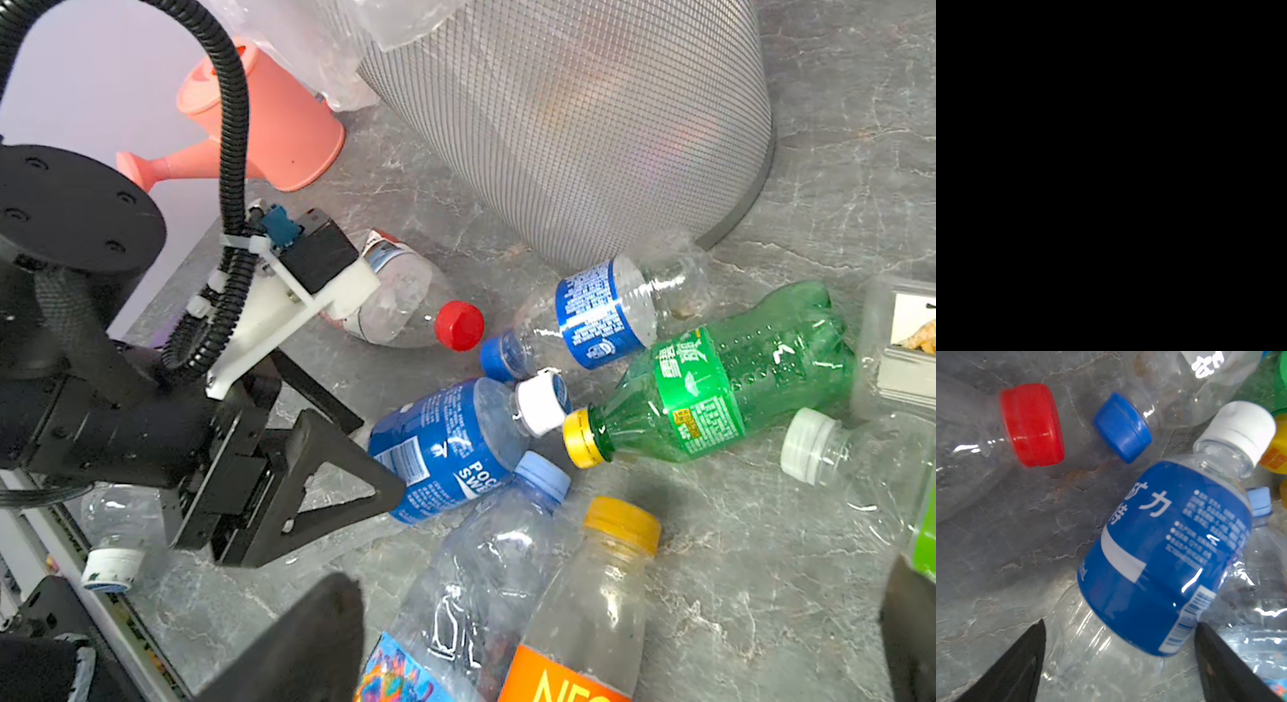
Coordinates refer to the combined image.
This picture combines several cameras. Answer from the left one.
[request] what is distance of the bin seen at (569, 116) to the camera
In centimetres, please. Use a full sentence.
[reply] The bin seen at (569, 116) lies at roughly 28.9 centimetres from the camera.
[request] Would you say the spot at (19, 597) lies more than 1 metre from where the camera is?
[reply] No.
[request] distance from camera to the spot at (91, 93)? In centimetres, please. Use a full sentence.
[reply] The camera is separated from the spot at (91, 93) by 69.5 centimetres.
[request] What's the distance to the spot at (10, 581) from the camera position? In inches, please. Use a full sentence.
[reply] The estimated depth of the spot at (10, 581) from the camera is 25.7 inches.
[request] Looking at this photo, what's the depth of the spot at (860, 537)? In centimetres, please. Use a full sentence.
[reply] The distance between the lens and the spot at (860, 537) is 27.5 centimetres.
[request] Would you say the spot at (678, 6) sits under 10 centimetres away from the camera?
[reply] No.
